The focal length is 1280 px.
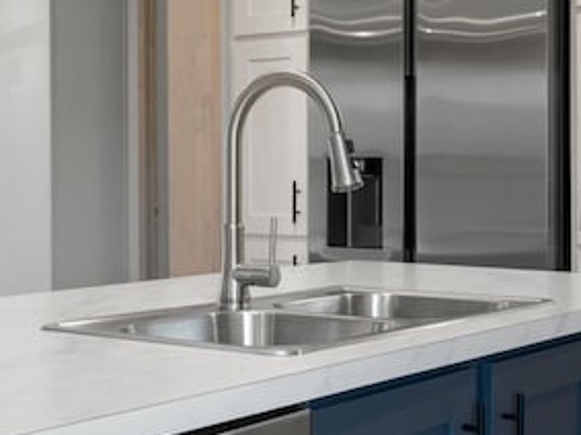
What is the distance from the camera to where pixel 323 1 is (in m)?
4.42

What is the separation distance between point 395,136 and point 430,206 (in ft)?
0.85

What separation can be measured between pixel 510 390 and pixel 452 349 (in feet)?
0.81

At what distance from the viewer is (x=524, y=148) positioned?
13.0ft

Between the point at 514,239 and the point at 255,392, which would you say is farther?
the point at 514,239

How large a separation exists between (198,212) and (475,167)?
121 centimetres

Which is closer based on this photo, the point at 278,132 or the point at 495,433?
the point at 495,433

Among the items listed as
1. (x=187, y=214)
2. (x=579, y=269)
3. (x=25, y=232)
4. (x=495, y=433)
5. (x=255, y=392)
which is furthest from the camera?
(x=25, y=232)

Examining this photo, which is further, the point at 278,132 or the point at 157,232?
the point at 157,232

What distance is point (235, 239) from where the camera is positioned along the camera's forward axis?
2.25 m

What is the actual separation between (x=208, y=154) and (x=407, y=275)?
6.46 feet

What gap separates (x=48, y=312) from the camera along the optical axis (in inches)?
86.9

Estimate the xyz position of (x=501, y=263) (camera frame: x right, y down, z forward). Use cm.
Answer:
(66, 14, 400)

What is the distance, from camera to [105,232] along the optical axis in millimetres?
5962

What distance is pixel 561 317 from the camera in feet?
7.25

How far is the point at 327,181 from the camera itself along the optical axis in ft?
14.6

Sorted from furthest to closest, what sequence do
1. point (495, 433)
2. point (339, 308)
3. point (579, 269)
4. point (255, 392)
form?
point (579, 269)
point (339, 308)
point (495, 433)
point (255, 392)

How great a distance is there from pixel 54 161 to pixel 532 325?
3.85 meters

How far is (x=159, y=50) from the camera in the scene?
19.8ft

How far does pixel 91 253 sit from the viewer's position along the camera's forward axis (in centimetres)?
588

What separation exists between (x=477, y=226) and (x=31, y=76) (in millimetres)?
2493

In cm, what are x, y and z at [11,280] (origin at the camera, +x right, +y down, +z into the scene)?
(-127, 29, 582)

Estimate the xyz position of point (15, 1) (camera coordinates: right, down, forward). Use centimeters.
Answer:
(-125, -98, 573)
